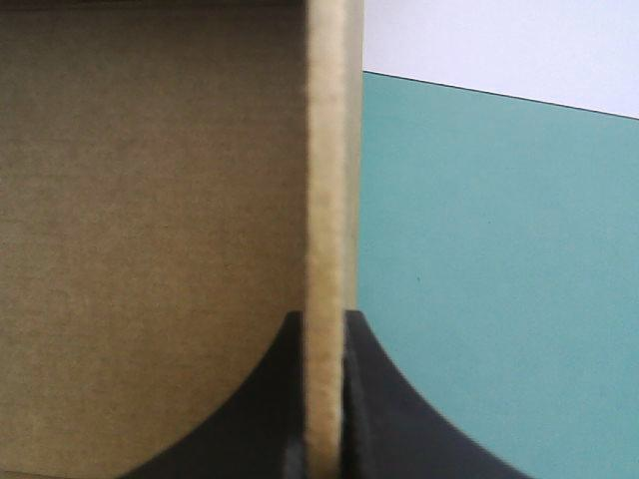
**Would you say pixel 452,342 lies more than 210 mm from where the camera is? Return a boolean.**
true

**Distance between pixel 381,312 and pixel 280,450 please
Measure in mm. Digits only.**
366

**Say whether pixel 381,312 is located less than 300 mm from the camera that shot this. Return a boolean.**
false

